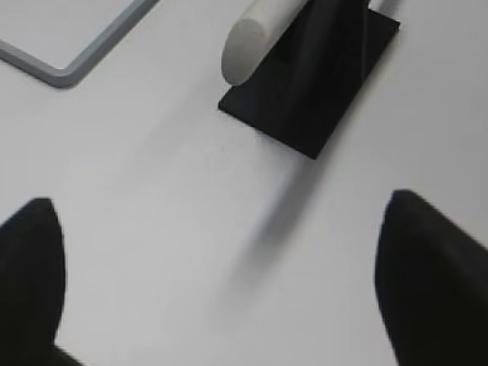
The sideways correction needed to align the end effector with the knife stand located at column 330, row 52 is 3.1 in to the right.
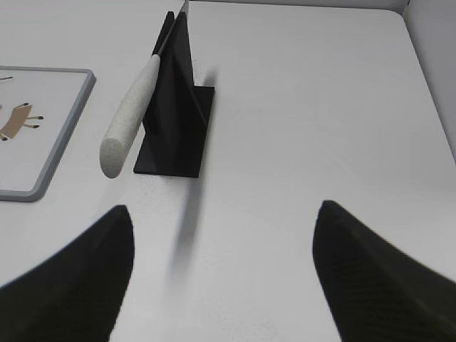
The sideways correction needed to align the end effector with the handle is 2.8 in to the left.
